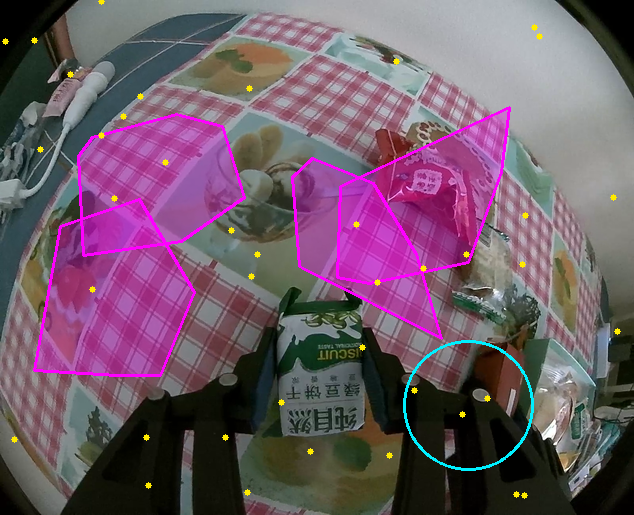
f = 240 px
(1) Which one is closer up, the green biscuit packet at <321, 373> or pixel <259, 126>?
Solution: That would be the green biscuit packet at <321, 373>.
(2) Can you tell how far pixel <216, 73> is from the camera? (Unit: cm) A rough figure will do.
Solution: Roughly 17cm.
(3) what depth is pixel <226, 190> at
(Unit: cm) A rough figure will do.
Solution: Pixel <226, 190> sits about 14cm away.
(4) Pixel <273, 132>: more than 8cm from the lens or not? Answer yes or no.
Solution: yes
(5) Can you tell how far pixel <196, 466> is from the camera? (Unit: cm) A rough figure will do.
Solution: Pixel <196, 466> sits about 4cm away.
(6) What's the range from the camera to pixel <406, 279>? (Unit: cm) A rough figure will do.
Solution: Roughly 15cm.
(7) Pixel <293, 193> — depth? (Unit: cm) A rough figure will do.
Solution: About 15cm.
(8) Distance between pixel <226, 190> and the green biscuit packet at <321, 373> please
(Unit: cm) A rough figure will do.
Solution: Around 12cm, point to point.
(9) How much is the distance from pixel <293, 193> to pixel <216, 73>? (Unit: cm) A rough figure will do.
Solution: Estimated: 17cm.
